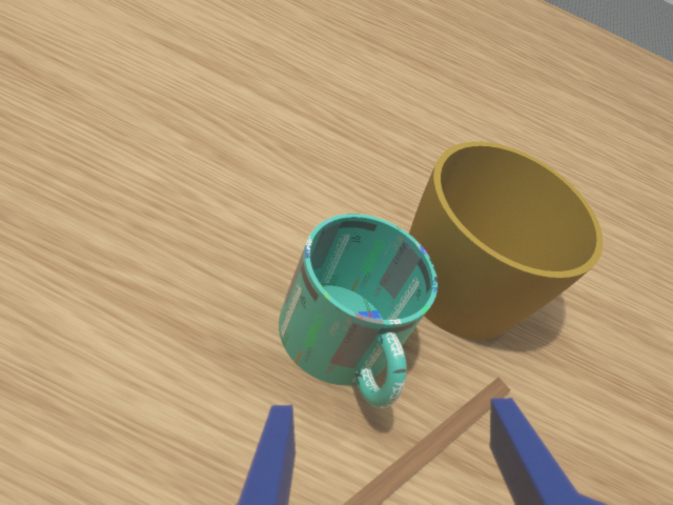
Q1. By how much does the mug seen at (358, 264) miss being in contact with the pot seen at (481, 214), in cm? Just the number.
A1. 1.5

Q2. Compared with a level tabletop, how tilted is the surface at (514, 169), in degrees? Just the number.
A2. 85

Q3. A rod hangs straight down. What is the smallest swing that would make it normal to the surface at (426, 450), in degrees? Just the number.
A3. 0

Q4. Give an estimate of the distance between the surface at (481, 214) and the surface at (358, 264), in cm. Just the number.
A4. 11.7

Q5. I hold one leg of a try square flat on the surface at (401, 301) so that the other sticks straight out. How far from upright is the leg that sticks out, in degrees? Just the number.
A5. 89

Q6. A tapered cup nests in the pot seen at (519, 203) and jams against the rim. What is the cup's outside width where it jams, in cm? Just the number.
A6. 10.4

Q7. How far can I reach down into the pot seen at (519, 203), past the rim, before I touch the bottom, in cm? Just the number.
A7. 8.1

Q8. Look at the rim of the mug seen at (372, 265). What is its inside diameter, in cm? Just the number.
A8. 6.9

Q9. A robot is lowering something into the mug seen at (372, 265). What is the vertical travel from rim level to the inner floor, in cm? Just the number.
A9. 6.4

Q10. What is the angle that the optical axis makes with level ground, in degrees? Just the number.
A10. 46

